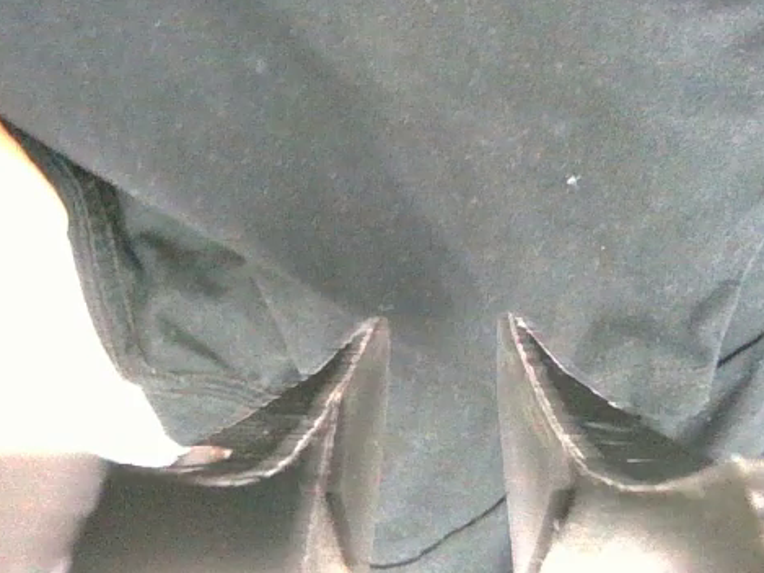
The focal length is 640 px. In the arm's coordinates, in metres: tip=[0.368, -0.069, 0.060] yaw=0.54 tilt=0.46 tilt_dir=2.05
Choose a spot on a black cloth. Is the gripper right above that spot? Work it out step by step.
Black cloth: pixel (598, 100)
Spot straight below the gripper: (439, 302)
Gap right in the image: about 0.038 m
Gap up in the image: about 0.050 m
Image right, in the arm's axes = (cos(yaw), sin(yaw)) = (cos(0.54), sin(0.54)) = (0.858, 0.514)
Image up, in the arm's axes = (-sin(yaw), cos(yaw)) = (-0.514, 0.858)
Move = gap right * image right + gap up * image up = 0.038 * (0.858, 0.514) + 0.050 * (-0.514, 0.858) = (0.007, 0.062) m
Goal = tip + move = (0.368, -0.069) + (0.007, 0.062) = (0.375, -0.007) m
Distance to move = sqrt(0.007^2 + 0.062^2) = 0.062 m
Lined up (within 0.02 m)? 0.062 >= 0.02, so no
